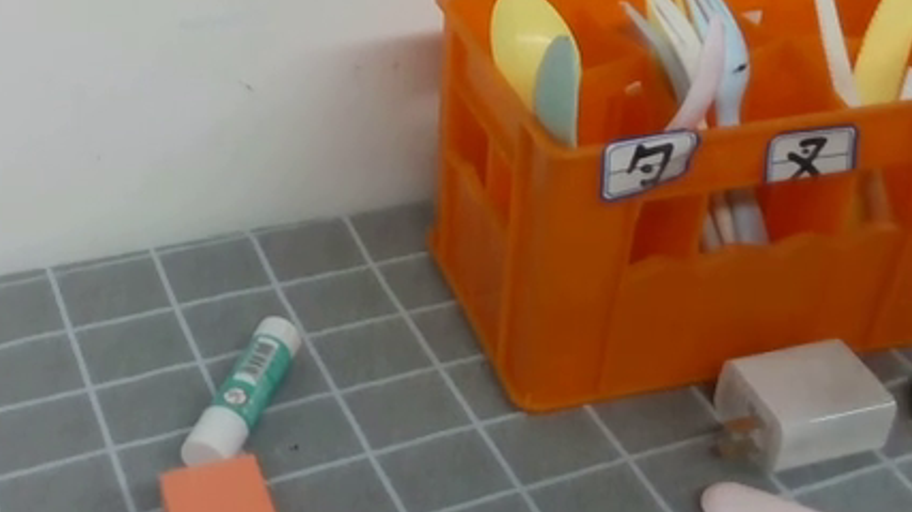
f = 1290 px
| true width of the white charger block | 6.3 cm. |
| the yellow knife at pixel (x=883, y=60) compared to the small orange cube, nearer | The small orange cube. |
